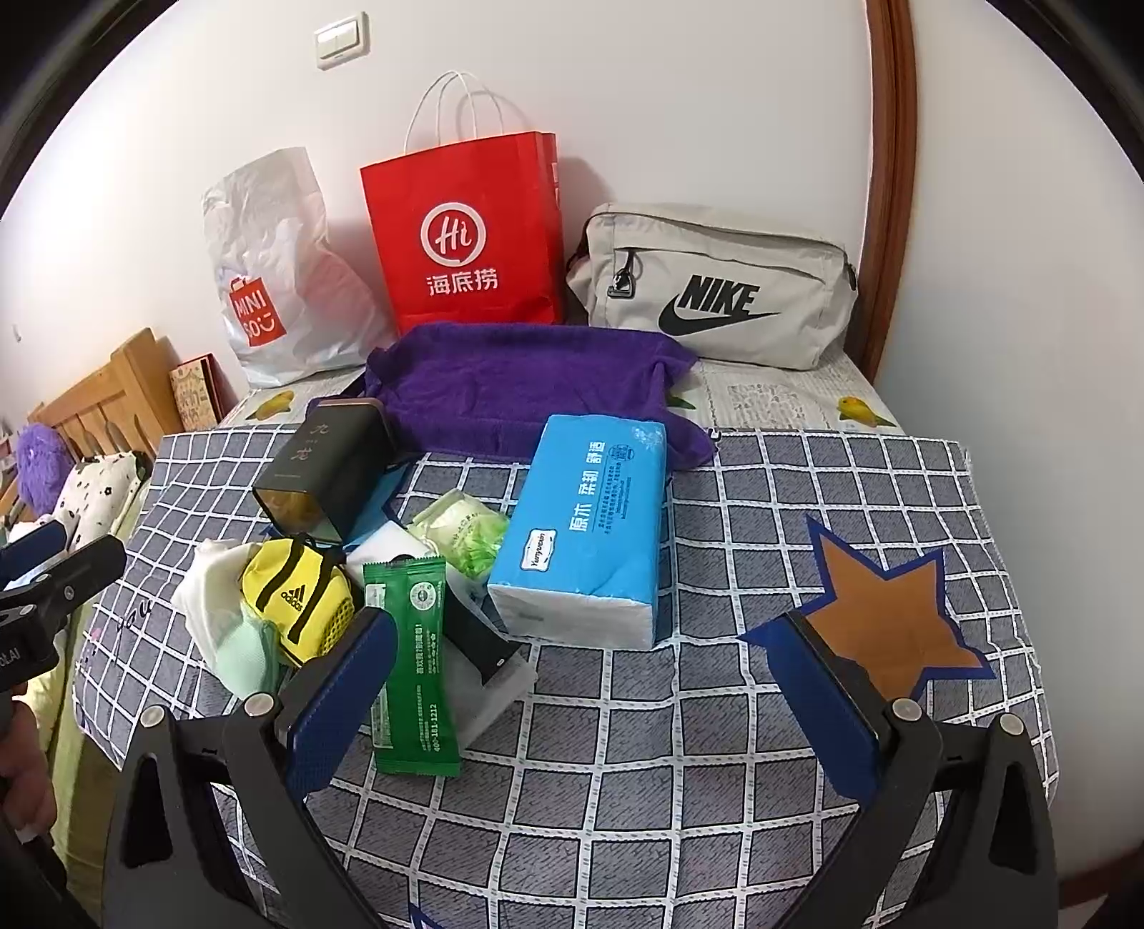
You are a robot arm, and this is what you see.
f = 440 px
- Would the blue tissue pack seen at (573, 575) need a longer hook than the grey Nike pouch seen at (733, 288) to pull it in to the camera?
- no
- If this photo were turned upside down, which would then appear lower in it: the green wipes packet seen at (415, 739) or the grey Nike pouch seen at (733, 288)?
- the grey Nike pouch
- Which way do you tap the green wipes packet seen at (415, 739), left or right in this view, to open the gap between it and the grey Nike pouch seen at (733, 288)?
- left
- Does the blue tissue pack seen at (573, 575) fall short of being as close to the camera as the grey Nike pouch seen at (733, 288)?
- no
